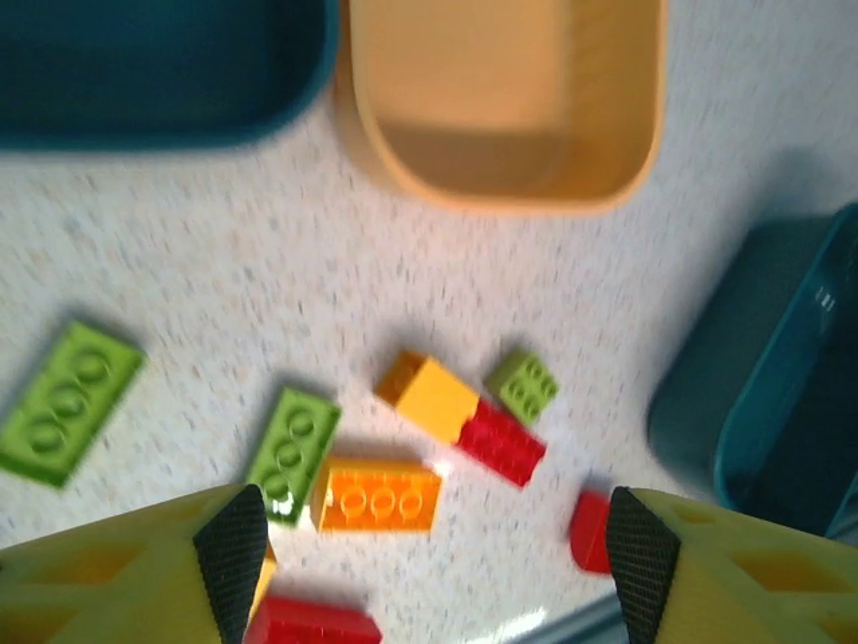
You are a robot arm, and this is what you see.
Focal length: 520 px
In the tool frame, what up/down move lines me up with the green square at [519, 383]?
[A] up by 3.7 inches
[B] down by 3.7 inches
B
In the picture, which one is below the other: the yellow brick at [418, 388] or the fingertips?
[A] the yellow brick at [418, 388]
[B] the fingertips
B
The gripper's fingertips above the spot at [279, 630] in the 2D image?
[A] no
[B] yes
B
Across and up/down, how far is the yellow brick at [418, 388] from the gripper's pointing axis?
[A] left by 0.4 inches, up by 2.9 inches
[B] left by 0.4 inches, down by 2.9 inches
B
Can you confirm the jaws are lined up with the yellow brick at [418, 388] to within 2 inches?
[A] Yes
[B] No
B
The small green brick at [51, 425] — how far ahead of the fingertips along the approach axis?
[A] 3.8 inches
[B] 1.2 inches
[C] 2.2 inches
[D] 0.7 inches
A
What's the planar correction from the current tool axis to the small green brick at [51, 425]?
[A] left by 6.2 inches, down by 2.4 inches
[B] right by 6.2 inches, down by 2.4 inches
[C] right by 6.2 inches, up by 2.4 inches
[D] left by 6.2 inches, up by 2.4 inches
A
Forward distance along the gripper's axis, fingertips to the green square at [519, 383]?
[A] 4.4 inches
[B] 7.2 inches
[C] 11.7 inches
B
